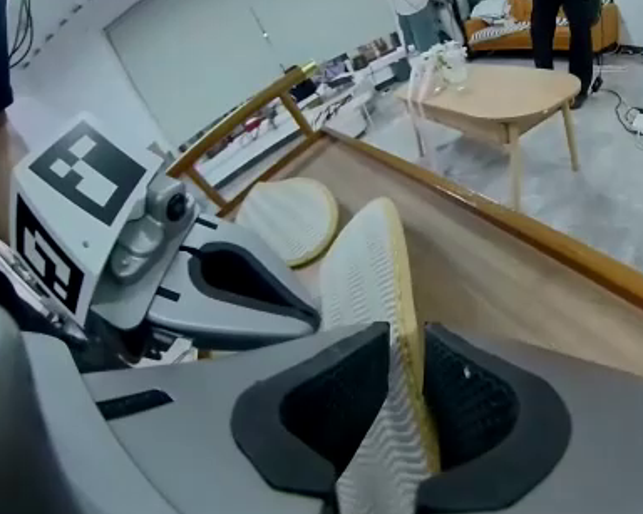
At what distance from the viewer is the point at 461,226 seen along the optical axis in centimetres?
17.1

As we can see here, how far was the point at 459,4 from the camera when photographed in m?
1.79

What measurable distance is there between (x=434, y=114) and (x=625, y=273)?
1082 millimetres

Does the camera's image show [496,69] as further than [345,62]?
No

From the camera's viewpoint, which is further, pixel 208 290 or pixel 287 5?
pixel 287 5

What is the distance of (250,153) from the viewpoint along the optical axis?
10.681ft

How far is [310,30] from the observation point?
2.57m

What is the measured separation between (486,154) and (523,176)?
0.30 m

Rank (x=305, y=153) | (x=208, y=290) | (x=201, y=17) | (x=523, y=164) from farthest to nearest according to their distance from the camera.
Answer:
(x=201, y=17) > (x=523, y=164) > (x=305, y=153) > (x=208, y=290)

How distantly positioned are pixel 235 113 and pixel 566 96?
935mm

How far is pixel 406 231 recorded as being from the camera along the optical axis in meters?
0.21

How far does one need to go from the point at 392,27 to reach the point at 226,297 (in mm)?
4154

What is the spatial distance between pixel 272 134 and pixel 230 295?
3510 mm

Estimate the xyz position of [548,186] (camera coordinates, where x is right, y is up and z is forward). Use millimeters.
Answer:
(957, 271, 771)

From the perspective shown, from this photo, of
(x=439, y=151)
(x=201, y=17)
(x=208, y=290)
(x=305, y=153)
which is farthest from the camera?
(x=201, y=17)

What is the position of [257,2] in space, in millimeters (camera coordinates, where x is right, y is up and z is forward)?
(-1054, 2957, 2270)

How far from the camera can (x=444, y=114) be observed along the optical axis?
82.9cm

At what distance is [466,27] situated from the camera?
1.93 metres

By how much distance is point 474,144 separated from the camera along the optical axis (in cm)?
120.9

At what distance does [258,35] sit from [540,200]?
3547 mm

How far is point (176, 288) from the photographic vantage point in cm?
15.3

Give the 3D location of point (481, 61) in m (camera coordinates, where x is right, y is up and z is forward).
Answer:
(1.753, 2.299, 1.997)

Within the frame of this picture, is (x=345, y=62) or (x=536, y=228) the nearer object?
(x=536, y=228)
